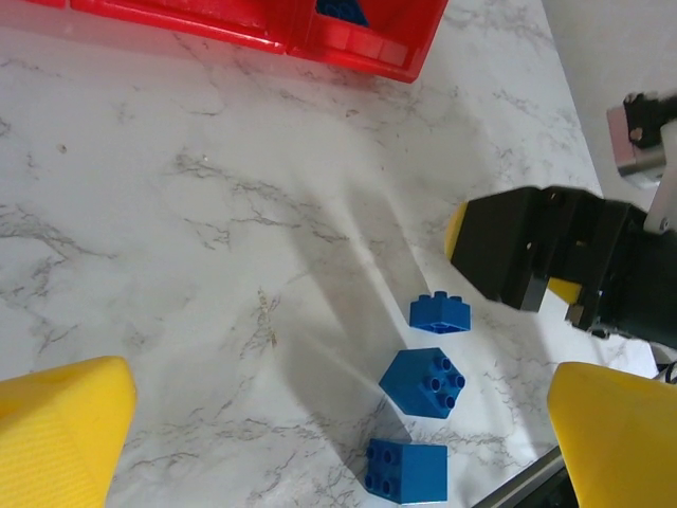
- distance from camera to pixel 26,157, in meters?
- 0.20 m
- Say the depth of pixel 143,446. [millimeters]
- 197 mm
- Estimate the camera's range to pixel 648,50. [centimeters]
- 55 cm
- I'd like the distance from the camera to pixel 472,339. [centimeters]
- 34 cm
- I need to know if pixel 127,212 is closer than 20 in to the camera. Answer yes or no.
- Yes
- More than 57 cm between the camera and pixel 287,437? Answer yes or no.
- No
